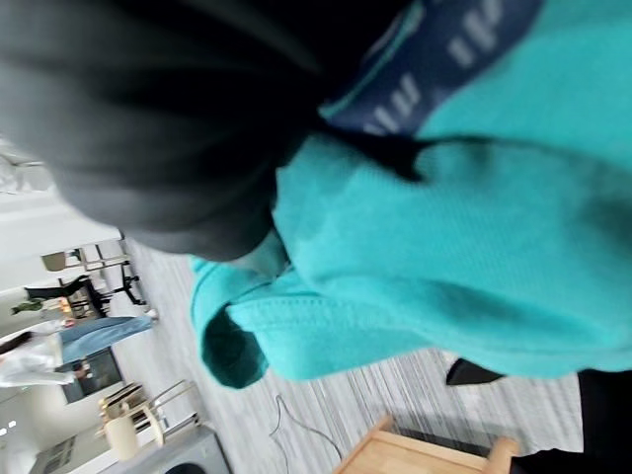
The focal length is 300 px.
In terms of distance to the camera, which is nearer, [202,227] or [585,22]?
[585,22]

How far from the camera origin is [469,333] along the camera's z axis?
2.69 inches

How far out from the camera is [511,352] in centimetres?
7.2

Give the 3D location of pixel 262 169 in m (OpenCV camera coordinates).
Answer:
(-0.011, -0.019, 0.070)

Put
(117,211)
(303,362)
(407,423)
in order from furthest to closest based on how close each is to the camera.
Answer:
(407,423)
(303,362)
(117,211)

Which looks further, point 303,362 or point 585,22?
point 303,362

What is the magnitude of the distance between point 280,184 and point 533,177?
52mm

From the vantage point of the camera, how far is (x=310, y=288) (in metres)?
0.082

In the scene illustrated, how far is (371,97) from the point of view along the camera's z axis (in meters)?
0.061

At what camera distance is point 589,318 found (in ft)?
0.201

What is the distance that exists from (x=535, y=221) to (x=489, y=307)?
0.022 meters

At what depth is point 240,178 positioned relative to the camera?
0.068 meters

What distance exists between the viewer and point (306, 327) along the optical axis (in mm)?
85

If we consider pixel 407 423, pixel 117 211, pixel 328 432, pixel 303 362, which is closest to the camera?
pixel 117 211

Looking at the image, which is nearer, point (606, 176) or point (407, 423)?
point (606, 176)

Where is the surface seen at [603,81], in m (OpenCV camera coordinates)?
(0.049, -0.028, 0.048)

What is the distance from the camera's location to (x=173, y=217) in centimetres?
6.8

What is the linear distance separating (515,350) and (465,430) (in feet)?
3.670

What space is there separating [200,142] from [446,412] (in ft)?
3.838

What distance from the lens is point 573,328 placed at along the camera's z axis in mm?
65

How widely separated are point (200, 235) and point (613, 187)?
85 millimetres

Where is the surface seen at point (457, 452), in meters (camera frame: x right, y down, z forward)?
(0.459, 0.627, 0.912)
